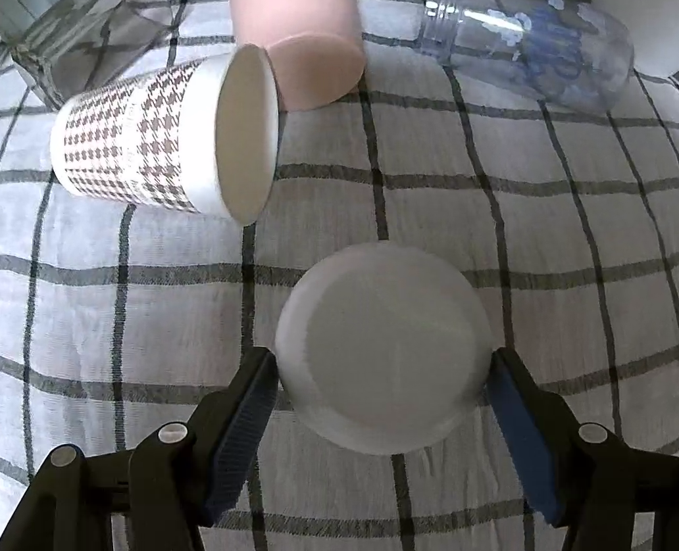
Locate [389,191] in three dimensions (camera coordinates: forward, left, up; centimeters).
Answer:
(18.7, -2.3, 4.0)

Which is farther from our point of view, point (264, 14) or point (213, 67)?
point (264, 14)

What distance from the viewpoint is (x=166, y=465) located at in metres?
0.067

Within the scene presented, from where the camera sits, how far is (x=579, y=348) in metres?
0.167

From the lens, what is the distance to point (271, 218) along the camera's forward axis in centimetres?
17.9

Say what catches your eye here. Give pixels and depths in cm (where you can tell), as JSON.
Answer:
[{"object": "clear printed jar", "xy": [529, 35]}, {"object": "clear glass", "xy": [90, 24]}, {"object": "pink cup", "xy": [294, 13], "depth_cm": 15.2}, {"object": "checked cloth", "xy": [582, 214], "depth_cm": 19.0}, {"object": "white cup", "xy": [381, 346], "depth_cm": 10.0}, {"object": "houndstooth paper cup", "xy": [169, 137], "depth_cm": 12.4}]

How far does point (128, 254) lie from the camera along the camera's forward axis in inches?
6.68

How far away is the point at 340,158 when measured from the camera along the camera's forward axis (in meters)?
0.191

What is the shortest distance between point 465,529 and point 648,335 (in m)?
0.139

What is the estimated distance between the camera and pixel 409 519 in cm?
14.3

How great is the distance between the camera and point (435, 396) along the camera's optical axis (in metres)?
0.097

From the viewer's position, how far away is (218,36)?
0.218 metres

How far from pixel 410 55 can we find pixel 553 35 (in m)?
0.090

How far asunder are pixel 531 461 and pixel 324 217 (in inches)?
5.29

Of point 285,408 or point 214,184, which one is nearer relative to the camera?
point 214,184

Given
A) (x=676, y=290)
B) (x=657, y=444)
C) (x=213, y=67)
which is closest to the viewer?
(x=213, y=67)

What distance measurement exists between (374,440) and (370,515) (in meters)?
0.072

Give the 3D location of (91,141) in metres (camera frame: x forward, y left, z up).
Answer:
(0.133, 0.101, 0.051)
